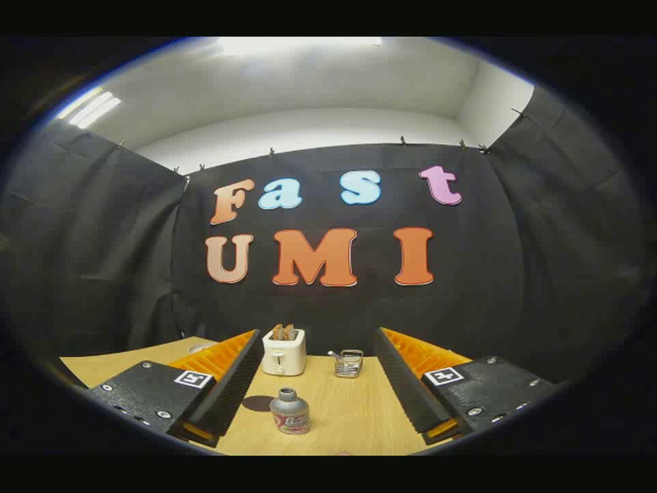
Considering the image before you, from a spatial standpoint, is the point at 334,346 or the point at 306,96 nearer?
the point at 334,346

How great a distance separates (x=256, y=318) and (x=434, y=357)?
1015 millimetres

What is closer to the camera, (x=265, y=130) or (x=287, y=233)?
(x=287, y=233)

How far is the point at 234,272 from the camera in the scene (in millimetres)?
1033

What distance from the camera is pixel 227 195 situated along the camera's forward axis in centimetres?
112.3

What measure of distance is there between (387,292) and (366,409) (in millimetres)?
567

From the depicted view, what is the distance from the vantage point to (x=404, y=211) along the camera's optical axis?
96.2 cm

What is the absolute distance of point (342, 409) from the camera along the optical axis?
43.5 centimetres

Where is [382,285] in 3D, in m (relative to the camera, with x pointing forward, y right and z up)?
(0.917, 0.229, -0.185)

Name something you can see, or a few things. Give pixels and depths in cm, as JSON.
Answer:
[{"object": "dark coaster", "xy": [259, 403], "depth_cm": 43.2}, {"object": "bottle", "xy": [290, 411], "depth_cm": 32.1}, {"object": "table", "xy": [360, 411], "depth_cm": 41.9}, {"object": "toaster", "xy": [285, 350], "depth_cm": 61.1}]

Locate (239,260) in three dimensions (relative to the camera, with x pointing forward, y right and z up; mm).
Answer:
(1039, -435, -77)

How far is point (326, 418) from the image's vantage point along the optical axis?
38.3 centimetres

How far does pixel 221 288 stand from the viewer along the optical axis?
102.8 cm

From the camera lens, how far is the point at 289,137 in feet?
4.63

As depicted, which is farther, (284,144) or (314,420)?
(284,144)

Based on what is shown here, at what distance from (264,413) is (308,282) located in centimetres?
65.4

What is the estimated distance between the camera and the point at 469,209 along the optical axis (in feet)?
3.00

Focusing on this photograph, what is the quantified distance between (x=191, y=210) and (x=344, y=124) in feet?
4.09
